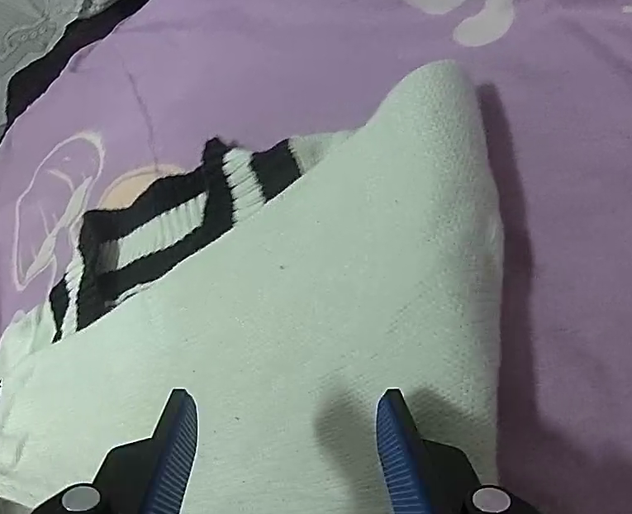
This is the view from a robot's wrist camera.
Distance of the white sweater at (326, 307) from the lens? Approx. 17.1 cm
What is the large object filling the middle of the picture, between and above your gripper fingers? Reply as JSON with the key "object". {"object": "folded white sweater"}
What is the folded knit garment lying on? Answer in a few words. a purple patterned cloth
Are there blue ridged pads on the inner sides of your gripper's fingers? Yes, both of your gripper fingers have blue ridged pads.
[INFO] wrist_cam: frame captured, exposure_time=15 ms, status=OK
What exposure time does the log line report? The log line reports an exposure time of 15 ms.
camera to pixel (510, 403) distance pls Approx. 13.2 cm
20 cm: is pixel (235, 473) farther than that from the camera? No
